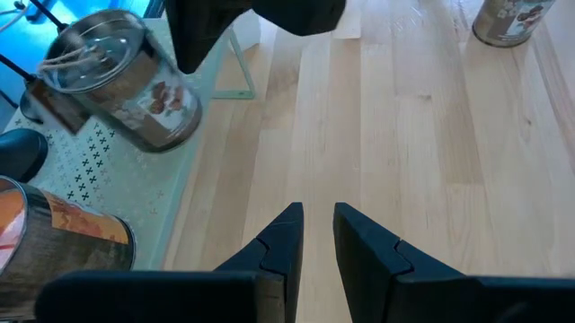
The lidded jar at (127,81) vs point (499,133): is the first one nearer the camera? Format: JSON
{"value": true}
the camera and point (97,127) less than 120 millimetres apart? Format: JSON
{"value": false}
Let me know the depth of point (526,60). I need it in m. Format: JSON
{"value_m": 0.400}
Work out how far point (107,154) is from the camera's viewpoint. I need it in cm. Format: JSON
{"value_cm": 27.2}
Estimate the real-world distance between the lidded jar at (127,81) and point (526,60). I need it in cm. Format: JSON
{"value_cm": 49.3}
